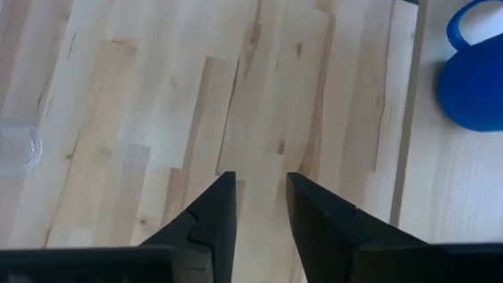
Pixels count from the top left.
* **sideways and up-down end effector shift to the royal-blue mug:** Right 19.1 cm; up 1.2 cm.
* **range to the royal-blue mug:** 23.9 cm.
